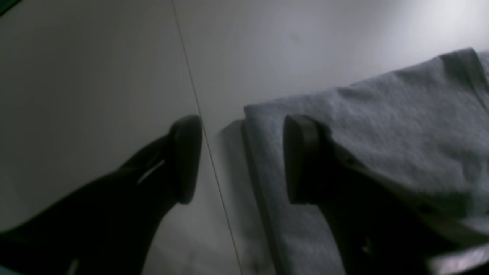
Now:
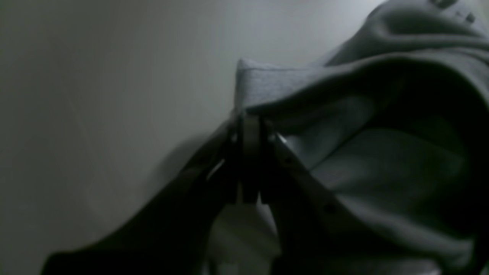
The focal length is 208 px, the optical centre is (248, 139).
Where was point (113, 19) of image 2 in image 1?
[225, 37]
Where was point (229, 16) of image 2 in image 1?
[306, 40]
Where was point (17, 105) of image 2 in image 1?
[153, 86]
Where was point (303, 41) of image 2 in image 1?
[360, 60]
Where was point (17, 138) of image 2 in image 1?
[149, 108]
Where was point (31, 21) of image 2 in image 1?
[171, 35]
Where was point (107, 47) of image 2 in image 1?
[219, 55]
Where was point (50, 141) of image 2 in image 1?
[171, 112]
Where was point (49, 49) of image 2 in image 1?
[181, 53]
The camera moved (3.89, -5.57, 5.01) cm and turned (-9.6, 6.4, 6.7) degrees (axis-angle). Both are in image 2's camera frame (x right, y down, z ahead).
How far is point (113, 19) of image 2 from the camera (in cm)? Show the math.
Match in image 1: (225, 37)
Lens distortion: small
With the camera's turn undone = (225, 37) rotated by (9.6, -6.4, -6.7) degrees = (182, -8)
Disparity in x = 182 − 113 = 69 px
Pixels from centre = 182 − 248 = -66 px
Depth = (focal length × move right − pixels from centre × move ahead) / disparity = (208 × 3.89 − (-66) × 5.01) / 69 = (809.12 − (-330.66)) / 69 = 1139.78 / 69 = 16.5 cm
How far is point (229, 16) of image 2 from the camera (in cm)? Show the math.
Match in image 1: (306, 40)
Lens distortion: small
With the camera's turn undone = (306, 40) rotated by (9.6, -6.4, -6.7) degrees = (271, -9)
Disparity in x = 271 − 229 = 42 px
Pixels from centre = 271 − 248 = 23 px
Depth = (focal length × move right − pixels from centre × move ahead) / disparity = (208 × 3.89 − 23 × 5.01) / 42 = (809.12 − 115.23) / 42 = 693.89 / 42 = 16.5 cm
